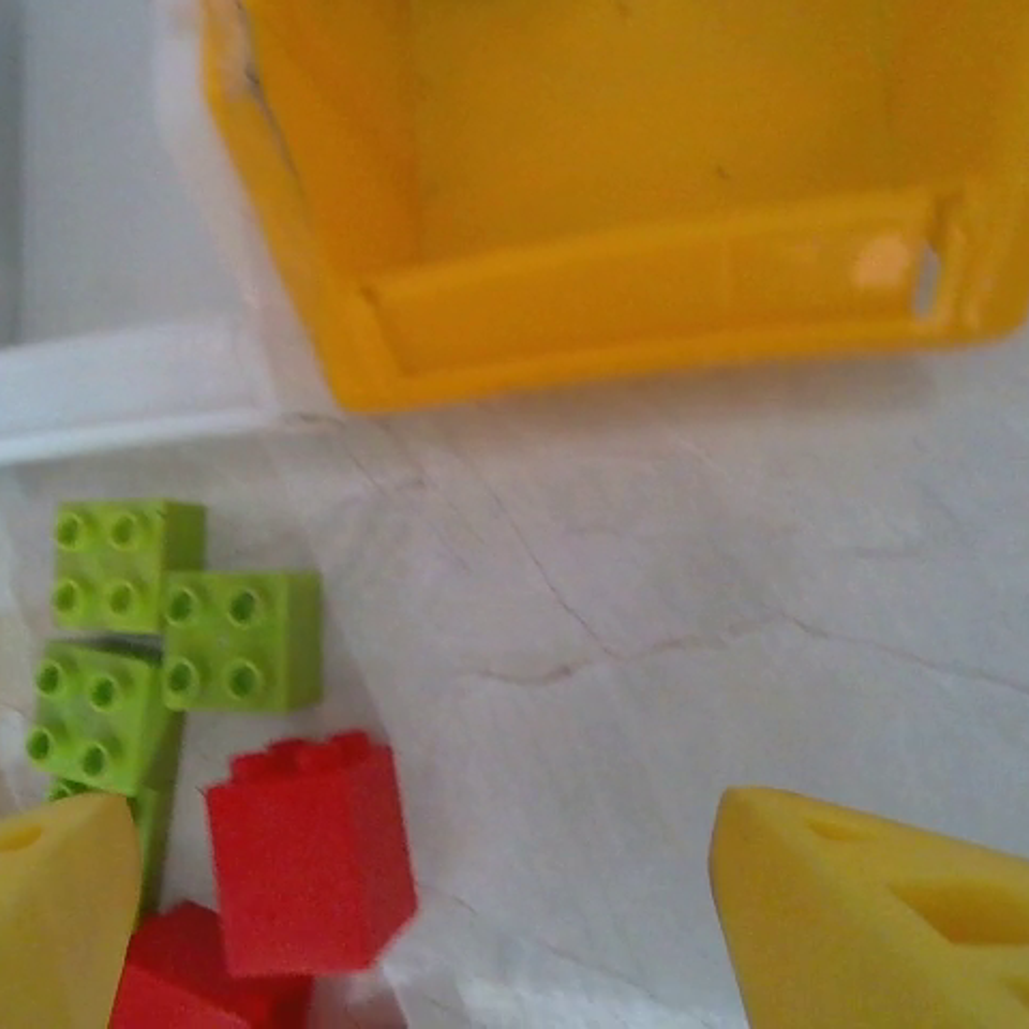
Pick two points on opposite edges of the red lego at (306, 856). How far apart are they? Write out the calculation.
True size ≈ 4.1 cm
Endpoints: (214, 869), (406, 844)
Apparent size = √((406 - 214)² + (869 - 844)²) = 194 px
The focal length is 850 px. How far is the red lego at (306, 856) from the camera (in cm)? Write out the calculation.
Depth = focal length × true size / apparent size = 850 × 4.1 / 194 = 18.0 cm
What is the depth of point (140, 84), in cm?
23.1
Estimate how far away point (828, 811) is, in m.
0.082
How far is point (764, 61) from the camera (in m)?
0.175
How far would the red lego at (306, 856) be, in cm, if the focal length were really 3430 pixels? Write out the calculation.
Depth = focal length × true size / apparent size = 3430 × 4.1 / 194 = 72.5 cm
